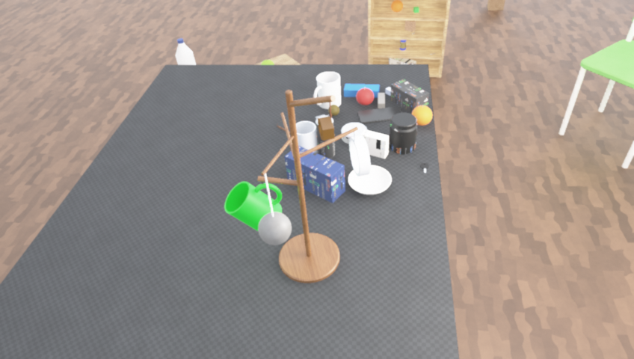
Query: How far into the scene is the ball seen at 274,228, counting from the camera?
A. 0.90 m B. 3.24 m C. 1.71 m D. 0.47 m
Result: A. 0.90 m
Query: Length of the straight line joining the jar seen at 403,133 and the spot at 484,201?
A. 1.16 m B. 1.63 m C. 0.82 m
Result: A. 1.16 m
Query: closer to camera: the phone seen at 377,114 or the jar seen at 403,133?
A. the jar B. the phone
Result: A. the jar
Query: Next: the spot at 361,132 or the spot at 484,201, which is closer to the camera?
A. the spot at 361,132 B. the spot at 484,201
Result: A. the spot at 361,132
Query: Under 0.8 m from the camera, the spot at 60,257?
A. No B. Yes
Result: A. No
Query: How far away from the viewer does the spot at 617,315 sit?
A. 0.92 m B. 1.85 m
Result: B. 1.85 m
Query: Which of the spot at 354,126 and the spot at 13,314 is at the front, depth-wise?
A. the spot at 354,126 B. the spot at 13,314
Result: B. the spot at 13,314
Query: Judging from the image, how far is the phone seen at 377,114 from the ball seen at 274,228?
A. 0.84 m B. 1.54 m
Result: A. 0.84 m
